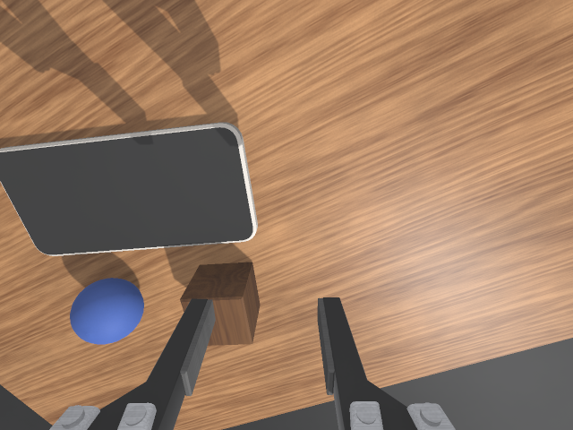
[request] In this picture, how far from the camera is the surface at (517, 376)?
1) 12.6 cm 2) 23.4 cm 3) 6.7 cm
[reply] 2) 23.4 cm
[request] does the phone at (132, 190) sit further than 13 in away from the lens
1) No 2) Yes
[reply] 1) No
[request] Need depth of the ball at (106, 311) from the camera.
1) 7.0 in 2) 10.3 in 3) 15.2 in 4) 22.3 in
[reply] 1) 7.0 in
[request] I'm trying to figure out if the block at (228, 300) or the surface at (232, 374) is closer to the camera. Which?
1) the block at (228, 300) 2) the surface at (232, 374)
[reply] 1) the block at (228, 300)
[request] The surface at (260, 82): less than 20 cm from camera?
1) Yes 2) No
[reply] 1) Yes
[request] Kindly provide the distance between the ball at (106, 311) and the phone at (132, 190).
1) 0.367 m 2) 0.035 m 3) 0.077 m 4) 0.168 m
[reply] 3) 0.077 m
